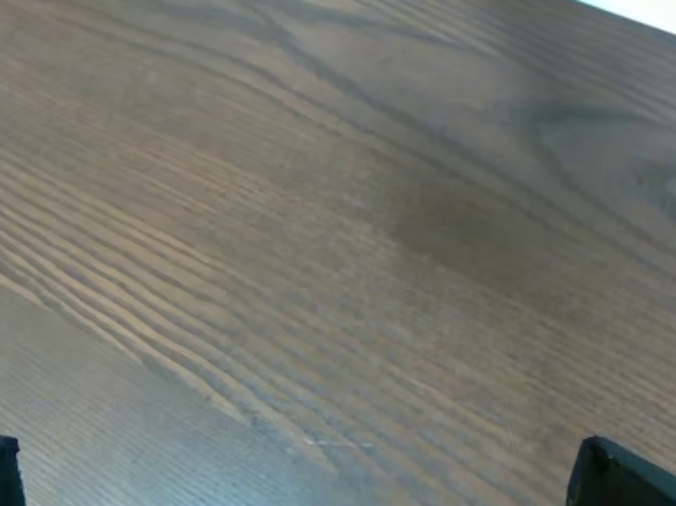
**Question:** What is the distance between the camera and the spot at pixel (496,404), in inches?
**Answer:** 13.4in

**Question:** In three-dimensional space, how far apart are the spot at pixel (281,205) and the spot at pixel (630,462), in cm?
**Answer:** 31.0cm

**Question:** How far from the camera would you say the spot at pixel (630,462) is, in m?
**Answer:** 0.086m

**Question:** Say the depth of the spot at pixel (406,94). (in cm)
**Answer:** 39.8cm

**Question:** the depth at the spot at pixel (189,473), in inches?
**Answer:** 13.1in

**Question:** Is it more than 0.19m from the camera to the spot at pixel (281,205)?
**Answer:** Yep

